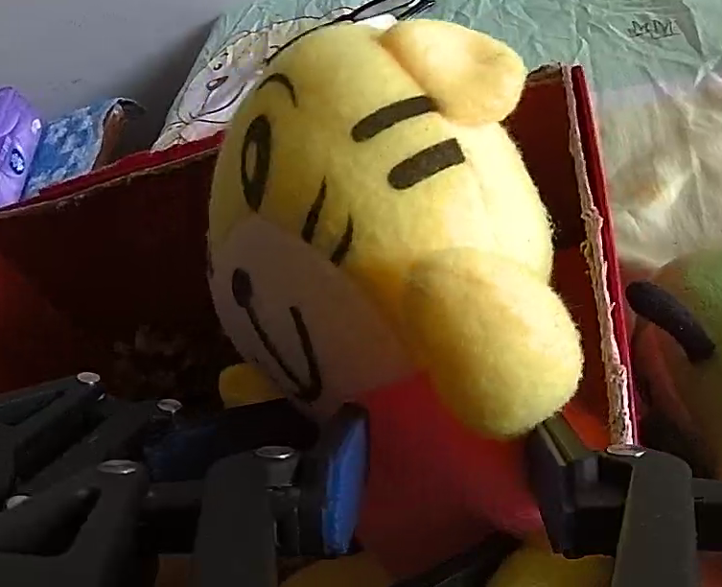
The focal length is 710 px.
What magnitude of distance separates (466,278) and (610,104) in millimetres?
302

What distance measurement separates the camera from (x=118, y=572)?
0.231 ft

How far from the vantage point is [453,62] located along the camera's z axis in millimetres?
135

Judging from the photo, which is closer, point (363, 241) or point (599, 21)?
point (363, 241)

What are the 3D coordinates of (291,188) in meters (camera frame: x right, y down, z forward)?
(-0.013, -0.020, 0.136)

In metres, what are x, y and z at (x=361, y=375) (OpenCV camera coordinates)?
(0.000, 0.016, 0.138)

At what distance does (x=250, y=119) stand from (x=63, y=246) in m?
0.20

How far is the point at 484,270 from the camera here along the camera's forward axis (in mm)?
120

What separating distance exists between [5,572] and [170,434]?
11.8 centimetres

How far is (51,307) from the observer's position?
358mm

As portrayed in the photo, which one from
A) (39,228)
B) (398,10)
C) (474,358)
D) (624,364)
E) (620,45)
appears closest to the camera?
(474,358)

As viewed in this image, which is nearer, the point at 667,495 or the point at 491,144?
the point at 667,495

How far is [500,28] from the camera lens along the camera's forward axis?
457 millimetres

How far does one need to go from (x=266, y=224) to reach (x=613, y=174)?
255mm

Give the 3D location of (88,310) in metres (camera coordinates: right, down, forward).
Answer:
(-0.141, 0.010, 0.352)

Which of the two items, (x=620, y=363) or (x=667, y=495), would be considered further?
(x=620, y=363)

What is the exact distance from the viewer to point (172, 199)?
28.1 centimetres

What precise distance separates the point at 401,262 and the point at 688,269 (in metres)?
0.14

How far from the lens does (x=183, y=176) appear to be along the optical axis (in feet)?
0.89

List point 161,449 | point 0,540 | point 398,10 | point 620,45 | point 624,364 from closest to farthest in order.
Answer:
point 0,540 → point 624,364 → point 161,449 → point 620,45 → point 398,10

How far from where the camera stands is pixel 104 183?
28.1 cm

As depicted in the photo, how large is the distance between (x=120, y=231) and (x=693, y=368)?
0.23 metres

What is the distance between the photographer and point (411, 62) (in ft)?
0.44
